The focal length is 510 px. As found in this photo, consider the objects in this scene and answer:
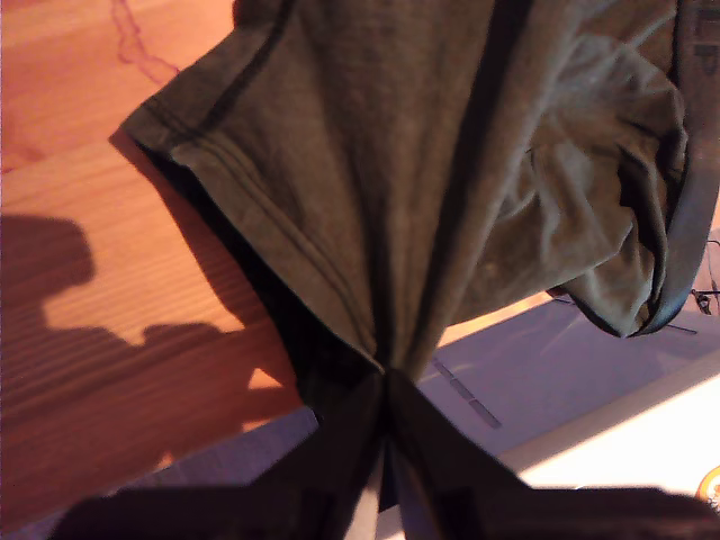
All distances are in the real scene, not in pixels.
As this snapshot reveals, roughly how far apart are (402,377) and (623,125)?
6.74 inches

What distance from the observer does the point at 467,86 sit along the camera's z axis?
169mm

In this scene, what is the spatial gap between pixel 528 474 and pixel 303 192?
18.6cm

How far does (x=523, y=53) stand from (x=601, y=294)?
12.1 centimetres

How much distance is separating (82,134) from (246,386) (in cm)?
11.8

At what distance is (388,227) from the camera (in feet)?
0.520

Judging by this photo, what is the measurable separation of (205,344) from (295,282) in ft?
0.260

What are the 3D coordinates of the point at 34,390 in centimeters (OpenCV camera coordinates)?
(-13.5, 4.4, 20.4)

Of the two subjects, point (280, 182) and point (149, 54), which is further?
point (149, 54)

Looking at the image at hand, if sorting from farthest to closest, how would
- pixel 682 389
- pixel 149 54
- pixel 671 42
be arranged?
pixel 682 389 > pixel 671 42 > pixel 149 54

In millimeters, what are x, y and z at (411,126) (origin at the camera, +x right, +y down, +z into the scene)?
(12, -49, 161)

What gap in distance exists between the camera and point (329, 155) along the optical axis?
161mm

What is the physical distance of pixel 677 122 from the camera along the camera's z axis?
0.718 ft

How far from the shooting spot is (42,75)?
0.603ft

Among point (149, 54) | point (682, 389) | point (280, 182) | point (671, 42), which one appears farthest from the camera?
point (682, 389)

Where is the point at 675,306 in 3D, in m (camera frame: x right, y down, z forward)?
(0.155, 0.013, 0.262)

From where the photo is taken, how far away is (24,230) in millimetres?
192

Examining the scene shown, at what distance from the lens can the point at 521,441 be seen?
26.1 centimetres

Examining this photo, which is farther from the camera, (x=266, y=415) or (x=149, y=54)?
(x=266, y=415)

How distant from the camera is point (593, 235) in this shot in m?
0.215

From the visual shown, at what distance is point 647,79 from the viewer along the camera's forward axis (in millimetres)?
213

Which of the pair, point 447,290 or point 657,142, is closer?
point 447,290

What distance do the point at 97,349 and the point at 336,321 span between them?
11.2 cm
